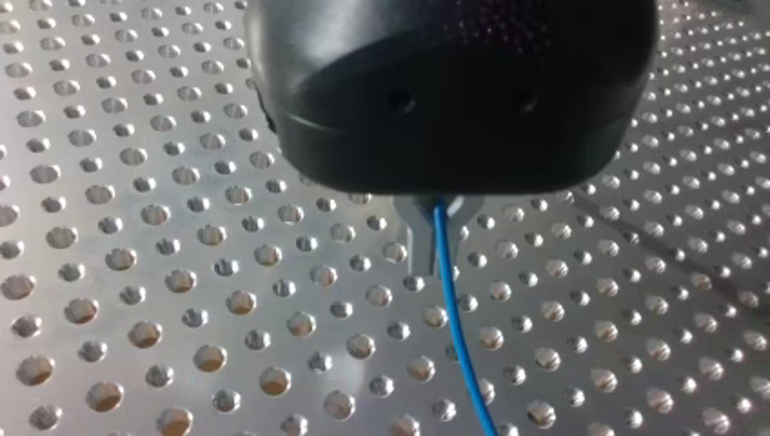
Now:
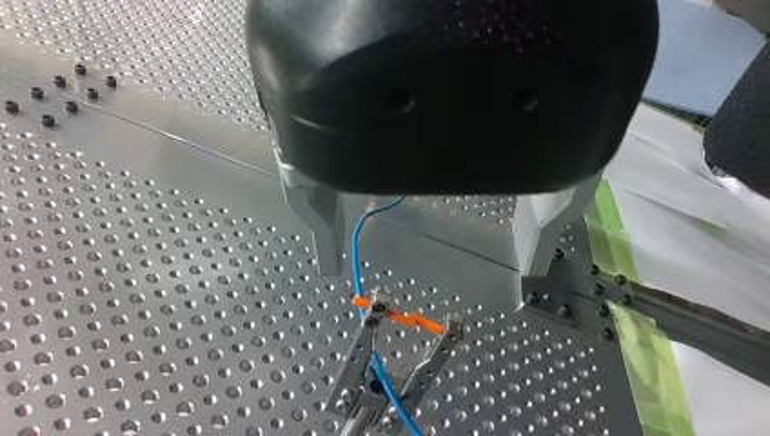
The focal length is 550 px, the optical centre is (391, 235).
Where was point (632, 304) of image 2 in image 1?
out of view
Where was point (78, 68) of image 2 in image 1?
out of view
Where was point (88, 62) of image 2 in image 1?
out of view
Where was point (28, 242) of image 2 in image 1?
out of view
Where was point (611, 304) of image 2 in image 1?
out of view
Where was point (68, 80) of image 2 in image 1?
out of view
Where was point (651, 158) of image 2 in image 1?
out of view
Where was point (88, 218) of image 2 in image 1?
out of view
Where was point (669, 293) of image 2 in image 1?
out of view
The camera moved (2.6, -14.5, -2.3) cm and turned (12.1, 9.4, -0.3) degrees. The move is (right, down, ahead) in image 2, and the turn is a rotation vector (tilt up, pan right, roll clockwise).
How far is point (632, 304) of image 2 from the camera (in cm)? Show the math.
Match in image 1: out of view, so can't triangulate
Estimated depth ≈ 53.2 cm
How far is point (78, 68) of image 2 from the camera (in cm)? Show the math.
Match in image 1: out of view, so can't triangulate
Estimated depth ≈ 51.2 cm
